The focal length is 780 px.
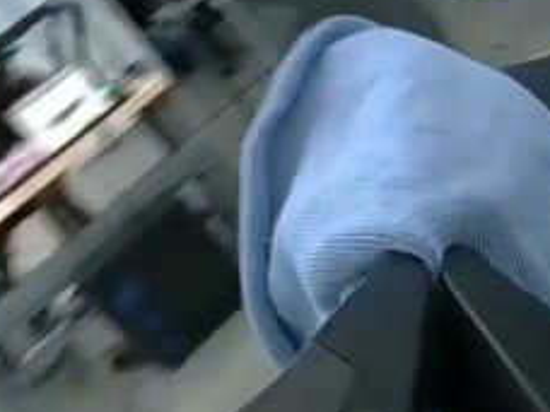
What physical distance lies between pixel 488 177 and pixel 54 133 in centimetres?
310.4

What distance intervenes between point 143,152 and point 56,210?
41.0cm

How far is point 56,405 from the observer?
353.0 centimetres

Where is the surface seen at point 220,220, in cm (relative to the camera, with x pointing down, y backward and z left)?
(5.3, -316.8, 20.7)

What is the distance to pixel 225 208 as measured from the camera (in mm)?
3242

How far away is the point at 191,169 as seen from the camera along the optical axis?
3.132 meters

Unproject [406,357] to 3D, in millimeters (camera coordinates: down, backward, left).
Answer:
(14, -72, -12)

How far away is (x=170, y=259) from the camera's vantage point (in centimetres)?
306.3

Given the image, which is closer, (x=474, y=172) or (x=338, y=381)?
(x=338, y=381)

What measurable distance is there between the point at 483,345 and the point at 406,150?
1.67 inches

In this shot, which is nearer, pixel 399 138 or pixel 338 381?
pixel 338 381

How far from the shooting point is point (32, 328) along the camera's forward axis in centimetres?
350.1

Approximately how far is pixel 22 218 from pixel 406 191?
3.252 meters

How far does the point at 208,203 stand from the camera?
3.182 meters

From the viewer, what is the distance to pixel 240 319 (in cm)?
315.0

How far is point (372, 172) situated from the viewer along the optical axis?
11.4cm

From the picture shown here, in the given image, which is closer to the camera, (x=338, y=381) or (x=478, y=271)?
(x=338, y=381)

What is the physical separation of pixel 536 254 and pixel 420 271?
0.086 ft

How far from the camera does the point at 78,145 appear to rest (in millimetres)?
2956

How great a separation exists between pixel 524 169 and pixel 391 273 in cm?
3.5

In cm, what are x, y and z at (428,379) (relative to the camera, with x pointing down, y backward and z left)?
(1.5, -6.7, -1.3)
